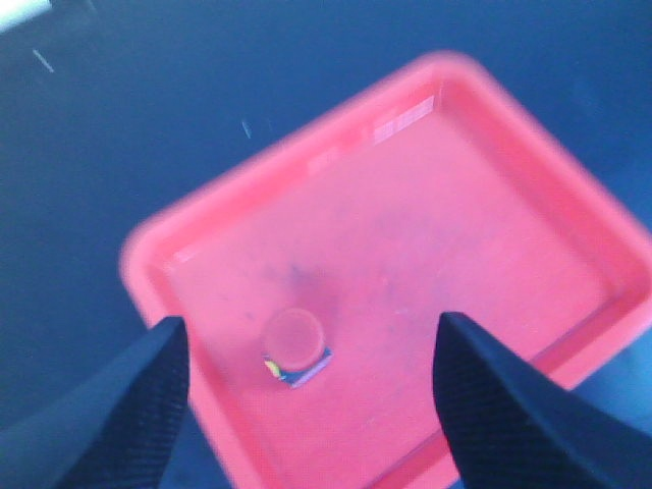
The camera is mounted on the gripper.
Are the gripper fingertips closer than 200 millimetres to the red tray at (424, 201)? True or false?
false
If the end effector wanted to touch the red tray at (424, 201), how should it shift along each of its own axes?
right 97 millimetres; down 67 millimetres; forward 296 millimetres
